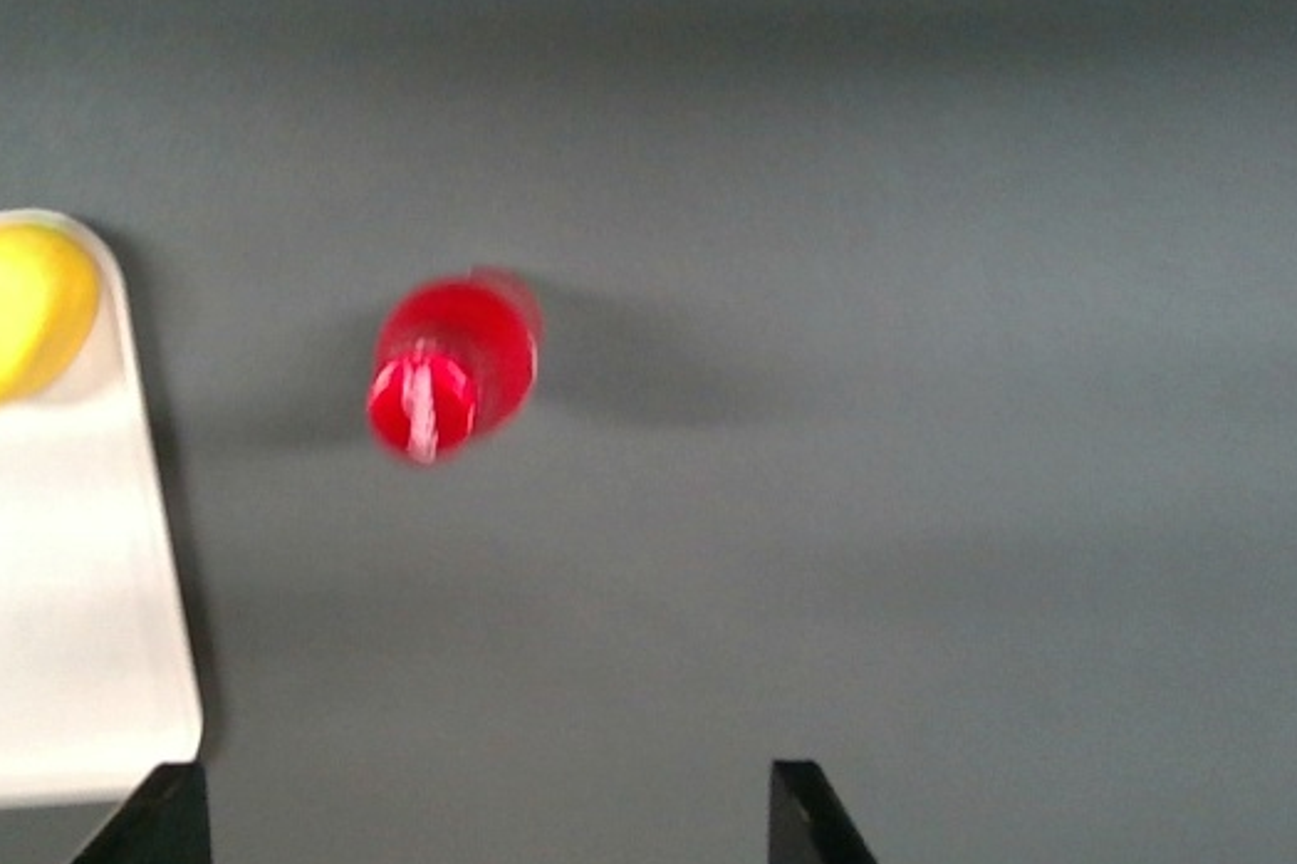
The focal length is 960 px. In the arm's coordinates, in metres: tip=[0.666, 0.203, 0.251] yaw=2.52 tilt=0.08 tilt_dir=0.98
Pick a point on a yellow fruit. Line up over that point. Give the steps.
Yellow fruit: pixel (13, 303)
Going straight down, the gripper lands at: (516, 450)
Offset right in the image ~ -0.181 m
Offset up in the image ~ 0.071 m
Image right, in the arm's axes = (cos(yaw), sin(yaw)) = (cos(2.52), sin(2.52)) = (-0.813, 0.582)
Image up, in the arm's axes = (-sin(yaw), cos(yaw)) = (-0.582, -0.813)
Move = offset right * image right + offset up * image up = -0.181 * (-0.813, 0.582) + 0.071 * (-0.582, -0.813) = (0.106, -0.163) m
New position = tip + move = (0.666, 0.203) + (0.106, -0.163) = (0.772, 0.040) m
Length of the move = sqrt(0.106**2 + (-0.163)**2) = 0.194 m
Lined up to begin with (within 0.02 m)? 0.194 >= 0.02, so no
